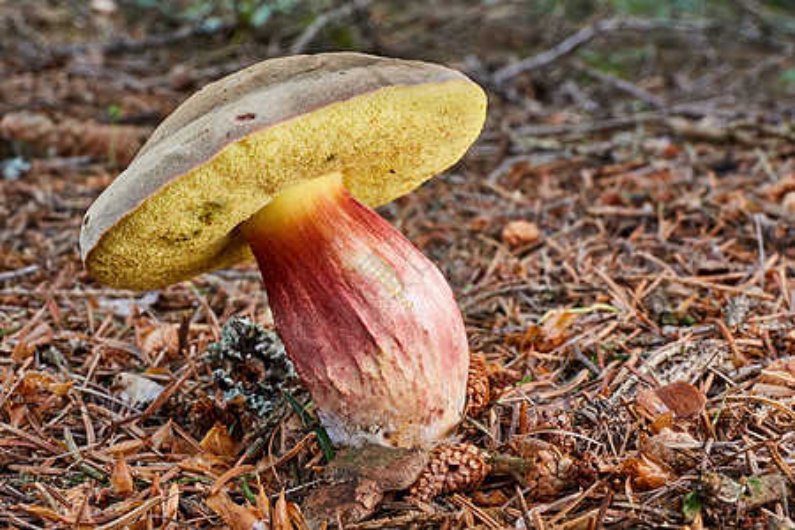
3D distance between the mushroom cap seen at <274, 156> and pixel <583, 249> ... 17.2 centimeters
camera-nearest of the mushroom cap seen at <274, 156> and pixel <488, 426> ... the mushroom cap seen at <274, 156>
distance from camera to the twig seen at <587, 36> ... 61.3 centimeters
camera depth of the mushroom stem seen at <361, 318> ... 24.4 centimeters
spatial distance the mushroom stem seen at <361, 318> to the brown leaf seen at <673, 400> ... 8.3 centimeters
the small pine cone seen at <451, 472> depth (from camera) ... 24.0 centimeters
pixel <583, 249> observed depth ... 36.1 centimeters
